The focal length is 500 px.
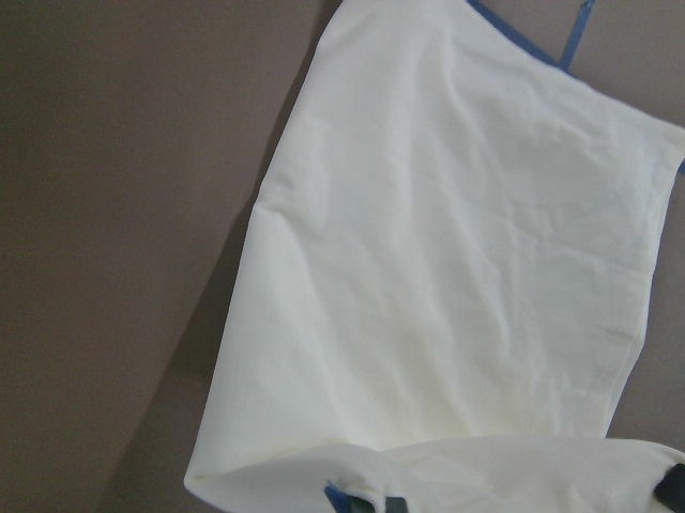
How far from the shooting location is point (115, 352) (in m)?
0.278

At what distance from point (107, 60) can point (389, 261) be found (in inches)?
7.88

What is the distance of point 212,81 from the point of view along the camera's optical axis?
0.952 feet

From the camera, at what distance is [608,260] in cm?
38.1

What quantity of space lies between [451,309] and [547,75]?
0.184 m

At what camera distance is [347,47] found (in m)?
0.312

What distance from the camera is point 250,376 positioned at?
283 millimetres

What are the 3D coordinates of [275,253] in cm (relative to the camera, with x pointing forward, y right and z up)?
(29.8, -4.0, 0.3)

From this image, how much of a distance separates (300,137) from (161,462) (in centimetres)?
20.8

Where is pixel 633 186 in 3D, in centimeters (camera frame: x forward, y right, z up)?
(38.5, 22.4, 5.7)

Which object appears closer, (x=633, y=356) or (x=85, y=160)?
(x=85, y=160)

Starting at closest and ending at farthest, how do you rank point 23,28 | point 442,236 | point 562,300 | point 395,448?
point 23,28, point 395,448, point 442,236, point 562,300

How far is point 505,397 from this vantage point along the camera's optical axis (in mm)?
355

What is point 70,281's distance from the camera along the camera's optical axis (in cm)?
27.0

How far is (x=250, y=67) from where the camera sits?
0.296 meters

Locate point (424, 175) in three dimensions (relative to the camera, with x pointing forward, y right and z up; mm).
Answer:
(332, 54, 56)

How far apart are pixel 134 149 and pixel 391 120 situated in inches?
6.19

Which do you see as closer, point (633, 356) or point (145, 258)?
point (145, 258)

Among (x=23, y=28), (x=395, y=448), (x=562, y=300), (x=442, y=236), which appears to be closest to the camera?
(x=23, y=28)

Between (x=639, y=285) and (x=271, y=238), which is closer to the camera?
(x=271, y=238)

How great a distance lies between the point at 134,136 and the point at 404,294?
0.188m

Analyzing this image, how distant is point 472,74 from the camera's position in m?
0.339

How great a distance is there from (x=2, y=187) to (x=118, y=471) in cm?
16.7
